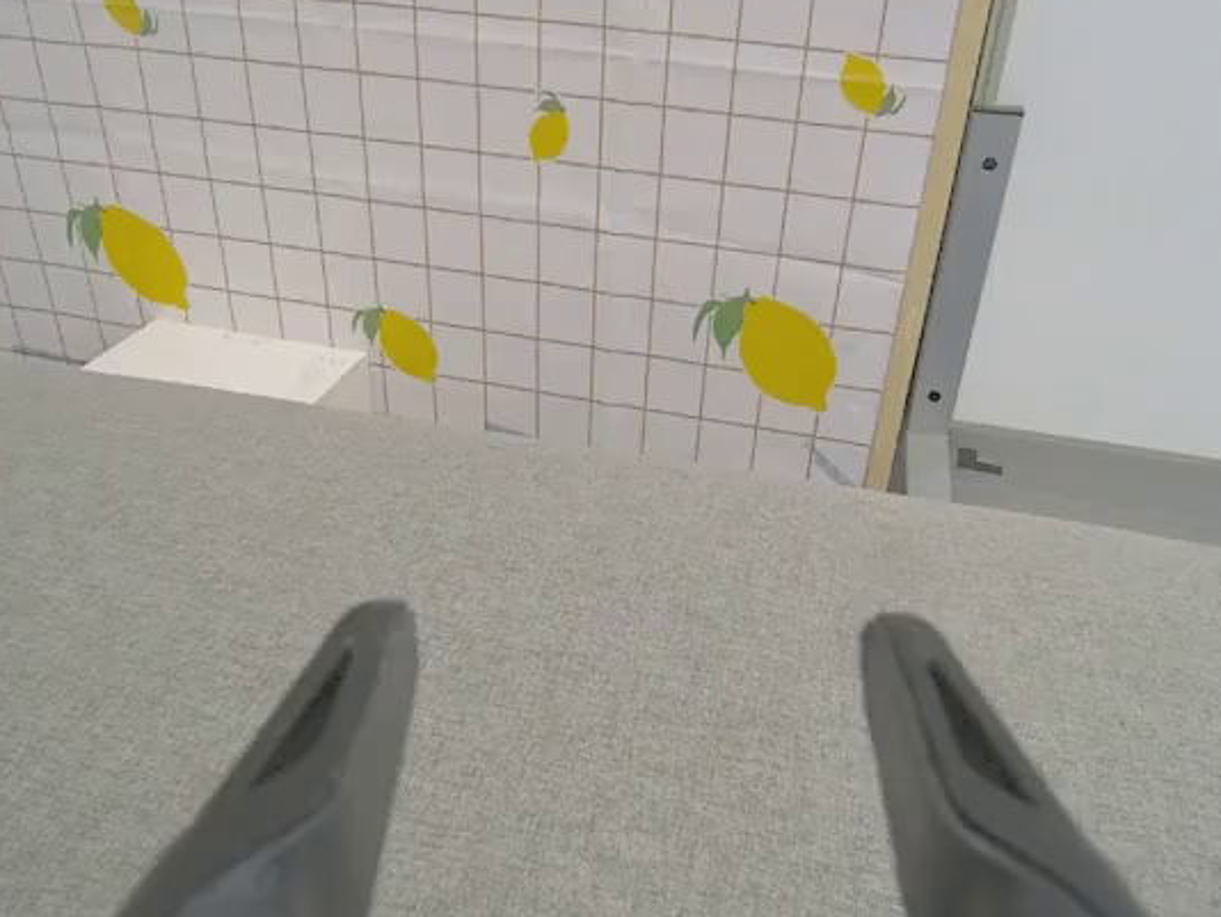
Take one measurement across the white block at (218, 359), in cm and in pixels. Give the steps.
Actual span: about 24.1 cm
Edge pixels: (114, 344), (365, 381)
Span in pixels = sqrt((365 - 114)^2 + (381 - 344)^2) = 254 px
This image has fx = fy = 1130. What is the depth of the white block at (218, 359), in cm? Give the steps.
Distance = focal length * actual span / span in pixels = 1130 * 24.1 / 254 = 107.2 cm
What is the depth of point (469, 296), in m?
0.981
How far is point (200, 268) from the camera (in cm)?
103.6
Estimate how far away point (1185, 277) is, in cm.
101.6
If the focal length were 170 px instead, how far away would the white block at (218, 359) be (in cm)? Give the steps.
Distance = focal length * actual span / span in pixels = 170 * 24.1 / 254 = 16.1 cm
